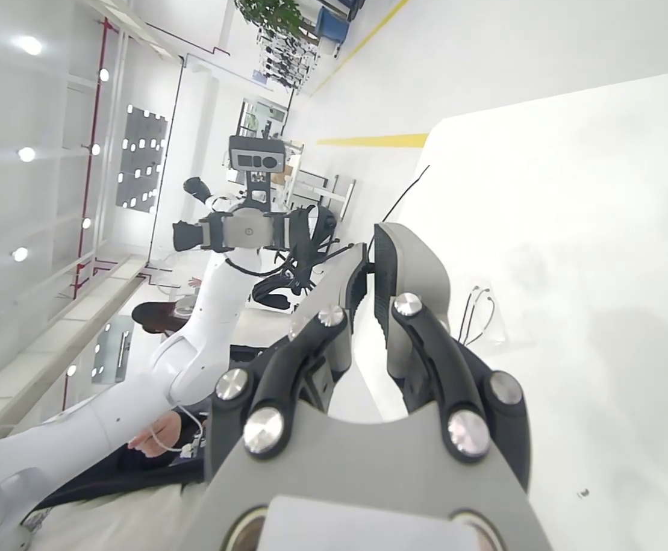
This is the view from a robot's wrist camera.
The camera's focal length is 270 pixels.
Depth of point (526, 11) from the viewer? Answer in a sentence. Point (526, 11) is at a depth of 104.6 cm.
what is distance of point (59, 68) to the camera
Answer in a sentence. The range from the camera to point (59, 68) is 464.6 cm.
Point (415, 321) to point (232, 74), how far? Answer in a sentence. A string stretched from point (415, 321) to point (232, 74) would measure 803.6 cm.
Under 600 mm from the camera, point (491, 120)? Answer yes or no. yes
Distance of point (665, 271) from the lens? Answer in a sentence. From the viewpoint of this photo, point (665, 271) is 19.0 cm away.
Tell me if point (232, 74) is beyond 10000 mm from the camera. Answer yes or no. no
